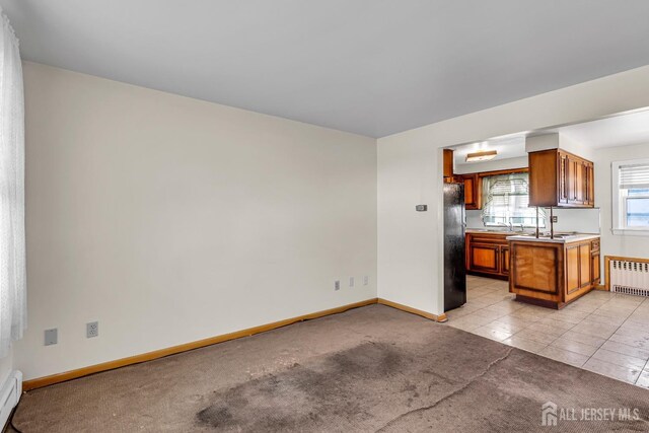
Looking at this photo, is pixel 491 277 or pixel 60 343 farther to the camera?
pixel 491 277

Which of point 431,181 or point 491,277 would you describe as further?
point 491,277

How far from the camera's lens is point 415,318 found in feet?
13.0

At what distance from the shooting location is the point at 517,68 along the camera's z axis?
8.04 ft

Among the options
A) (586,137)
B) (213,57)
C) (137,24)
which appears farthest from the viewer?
(586,137)

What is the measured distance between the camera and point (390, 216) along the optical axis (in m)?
4.54

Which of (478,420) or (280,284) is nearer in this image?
(478,420)

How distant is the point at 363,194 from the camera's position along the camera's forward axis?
4.58 metres

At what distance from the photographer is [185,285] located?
3.03 m

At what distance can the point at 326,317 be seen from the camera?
13.2ft

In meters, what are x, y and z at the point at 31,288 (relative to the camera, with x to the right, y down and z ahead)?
(-2.24, 0.55, 2.38)

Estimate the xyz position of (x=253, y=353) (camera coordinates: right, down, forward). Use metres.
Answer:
(-0.69, 1.32, 3.00)

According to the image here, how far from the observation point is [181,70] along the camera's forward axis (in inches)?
98.5

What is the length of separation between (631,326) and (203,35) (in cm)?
525

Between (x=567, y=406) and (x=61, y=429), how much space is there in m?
3.36

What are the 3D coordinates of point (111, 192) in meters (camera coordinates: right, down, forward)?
(-1.85, -0.21, 2.69)

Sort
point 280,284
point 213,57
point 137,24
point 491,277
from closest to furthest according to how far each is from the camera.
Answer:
point 137,24 → point 213,57 → point 280,284 → point 491,277

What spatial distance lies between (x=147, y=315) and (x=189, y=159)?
1.51m

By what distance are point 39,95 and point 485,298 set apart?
19.0 ft

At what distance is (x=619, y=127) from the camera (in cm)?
409

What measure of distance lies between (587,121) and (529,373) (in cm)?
224

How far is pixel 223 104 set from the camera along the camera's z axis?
10.8 ft

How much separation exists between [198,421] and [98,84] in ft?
9.08
